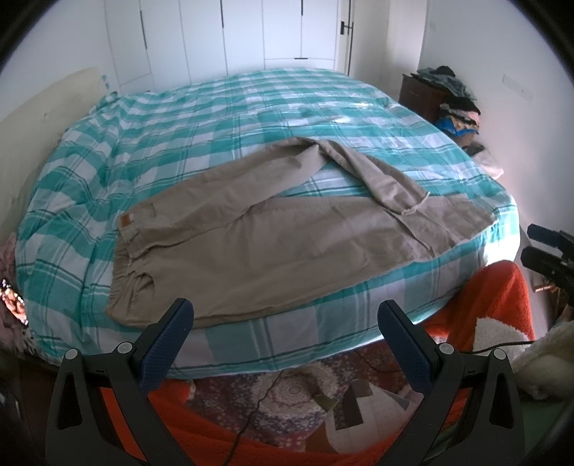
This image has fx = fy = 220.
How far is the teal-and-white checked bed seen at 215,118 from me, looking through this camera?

I'd estimate 80 cm.

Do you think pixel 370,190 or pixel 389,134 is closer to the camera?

Pixel 370,190 is in front.

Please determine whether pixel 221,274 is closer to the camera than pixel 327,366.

yep

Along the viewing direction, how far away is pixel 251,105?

86 cm, roughly.

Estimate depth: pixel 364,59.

I'd estimate 209 cm.

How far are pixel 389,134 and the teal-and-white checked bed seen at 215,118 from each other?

They're about 70 cm apart.

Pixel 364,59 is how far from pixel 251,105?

That's roughly 248 cm.

